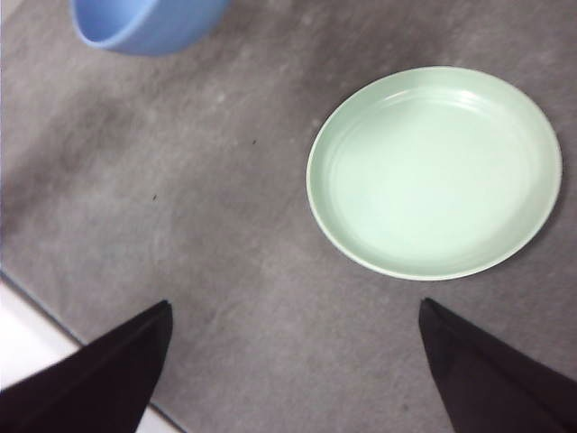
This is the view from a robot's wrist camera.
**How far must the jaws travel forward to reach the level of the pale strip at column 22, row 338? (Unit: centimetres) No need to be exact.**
about 23 cm

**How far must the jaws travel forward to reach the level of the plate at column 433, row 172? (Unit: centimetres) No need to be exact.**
about 24 cm

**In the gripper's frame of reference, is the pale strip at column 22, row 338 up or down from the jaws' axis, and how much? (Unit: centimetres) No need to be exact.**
19 cm down

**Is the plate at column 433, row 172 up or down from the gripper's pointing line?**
down

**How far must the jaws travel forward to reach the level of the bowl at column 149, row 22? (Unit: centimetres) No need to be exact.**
about 18 cm

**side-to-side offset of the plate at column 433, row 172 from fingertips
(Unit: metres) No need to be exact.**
0.12 m right

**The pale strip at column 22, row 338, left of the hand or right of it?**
left

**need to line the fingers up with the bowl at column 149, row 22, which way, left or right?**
left

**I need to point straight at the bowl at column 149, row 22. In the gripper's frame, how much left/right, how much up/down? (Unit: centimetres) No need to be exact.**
9 cm left and 9 cm up

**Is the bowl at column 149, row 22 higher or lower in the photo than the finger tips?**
higher

